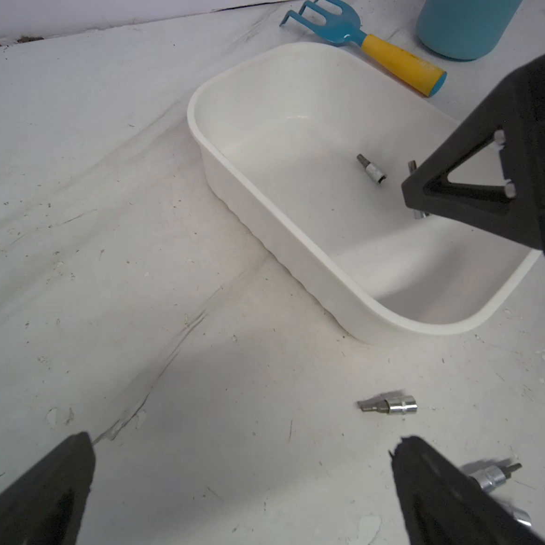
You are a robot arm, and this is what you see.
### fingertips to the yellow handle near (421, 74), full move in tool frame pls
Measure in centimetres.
19cm to the right; 12cm up; 34cm forward

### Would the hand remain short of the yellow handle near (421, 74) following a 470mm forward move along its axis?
no

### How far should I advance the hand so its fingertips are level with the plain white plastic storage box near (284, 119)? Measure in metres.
0.29m

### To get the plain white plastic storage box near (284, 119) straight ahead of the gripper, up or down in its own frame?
up

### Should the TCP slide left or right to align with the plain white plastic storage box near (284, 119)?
right

